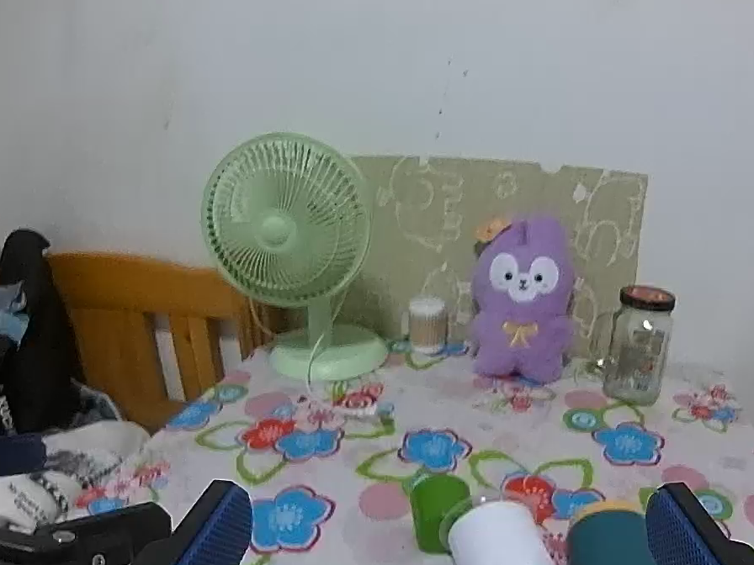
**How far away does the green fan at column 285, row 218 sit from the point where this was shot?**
56.3 cm

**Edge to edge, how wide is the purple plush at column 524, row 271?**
12.9 cm

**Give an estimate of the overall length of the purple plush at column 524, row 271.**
21.6 cm

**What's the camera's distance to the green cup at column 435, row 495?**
40.0 cm

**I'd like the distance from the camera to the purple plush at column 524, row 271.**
67.7 cm

